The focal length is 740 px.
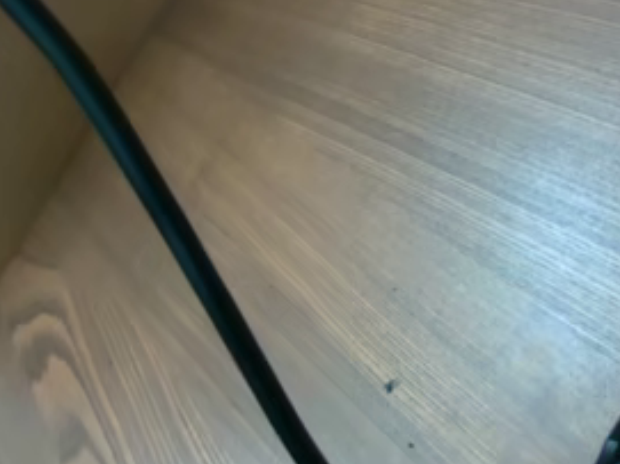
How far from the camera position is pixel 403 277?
0.484m

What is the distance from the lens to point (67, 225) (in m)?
0.833

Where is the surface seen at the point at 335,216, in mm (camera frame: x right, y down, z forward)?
(19, -11, 550)

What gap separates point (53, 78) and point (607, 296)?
26.03 inches

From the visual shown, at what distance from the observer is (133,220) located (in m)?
0.742

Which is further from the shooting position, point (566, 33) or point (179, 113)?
point (179, 113)

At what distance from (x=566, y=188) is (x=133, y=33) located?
0.593 metres

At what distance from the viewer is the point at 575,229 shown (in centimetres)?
41.4

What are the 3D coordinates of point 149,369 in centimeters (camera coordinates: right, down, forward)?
(-13.6, 11.8, 63.7)

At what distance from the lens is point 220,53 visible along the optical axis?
2.440ft

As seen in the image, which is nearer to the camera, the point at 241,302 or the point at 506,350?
the point at 506,350

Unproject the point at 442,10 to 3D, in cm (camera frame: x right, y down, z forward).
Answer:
(9.9, -16.5, 55.3)

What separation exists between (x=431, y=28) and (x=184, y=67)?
32.0 centimetres

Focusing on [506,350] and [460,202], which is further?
[460,202]

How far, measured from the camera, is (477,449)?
1.330ft

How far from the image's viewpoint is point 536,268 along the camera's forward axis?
0.421 meters

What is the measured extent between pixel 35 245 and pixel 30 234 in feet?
0.087

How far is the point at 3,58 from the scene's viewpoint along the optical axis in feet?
2.626

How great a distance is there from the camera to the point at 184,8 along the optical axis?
83.1 cm

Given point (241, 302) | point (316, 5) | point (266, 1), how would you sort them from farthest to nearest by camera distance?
1. point (266, 1)
2. point (316, 5)
3. point (241, 302)

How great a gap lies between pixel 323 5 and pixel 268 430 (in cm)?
36.8

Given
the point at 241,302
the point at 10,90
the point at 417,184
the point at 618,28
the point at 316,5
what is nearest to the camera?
the point at 618,28

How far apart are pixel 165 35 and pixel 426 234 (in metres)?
0.477
